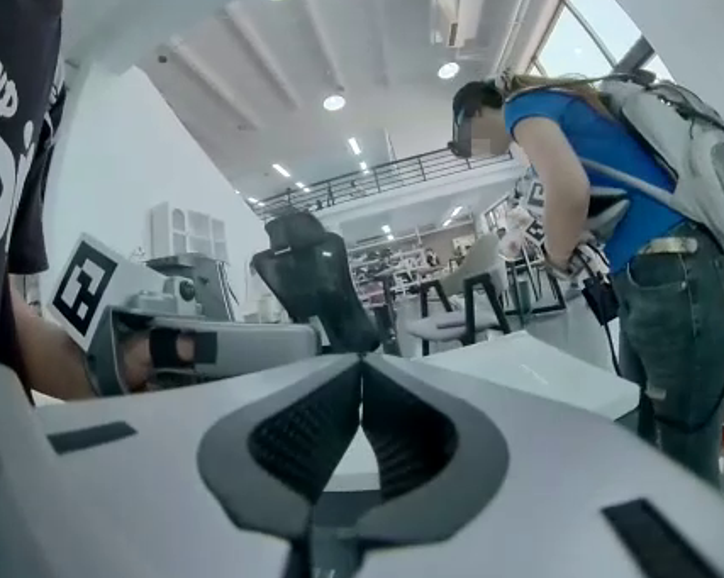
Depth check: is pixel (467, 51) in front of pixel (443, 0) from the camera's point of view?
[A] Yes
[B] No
[B]
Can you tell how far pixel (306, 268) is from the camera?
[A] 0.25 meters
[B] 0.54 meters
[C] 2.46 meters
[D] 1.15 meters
[D]
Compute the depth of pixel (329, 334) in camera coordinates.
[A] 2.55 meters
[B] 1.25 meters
[B]
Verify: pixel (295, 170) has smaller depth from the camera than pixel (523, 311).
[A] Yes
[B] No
[B]
